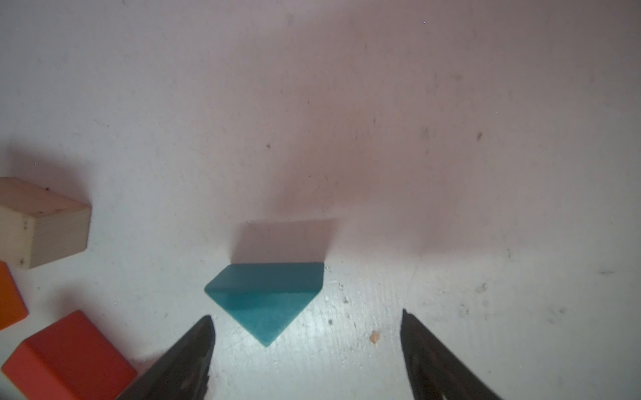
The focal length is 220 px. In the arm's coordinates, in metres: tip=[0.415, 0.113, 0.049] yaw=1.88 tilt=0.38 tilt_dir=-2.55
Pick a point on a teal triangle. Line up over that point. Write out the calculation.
Teal triangle: pixel (263, 301)
Going straight down, the gripper lands at: (319, 286)
Error right in the image ≈ -0.024 m
Error up in the image ≈ 0.007 m (as if seen from straight overhead; perspective puts the point's pixel below the landing spot)
Image right, in the arm's axes = (cos(yaw), sin(yaw)) = (cos(1.88), sin(1.88)) = (-0.304, 0.953)
Image up, in the arm's axes = (-sin(yaw), cos(yaw)) = (-0.953, -0.304)
Move = error right · image right + error up · image up = -0.024 · (-0.304, 0.953) + 0.007 · (-0.953, -0.304) = (0.001, -0.025) m
New position = tip + move = (0.415, 0.113) + (0.001, -0.025) = (0.416, 0.088) m
Distance to move = √(0.001² + (-0.025)²) = 0.025 m
Already lined up (within 0.02 m)? 0.025 ≥ 0.02, so no
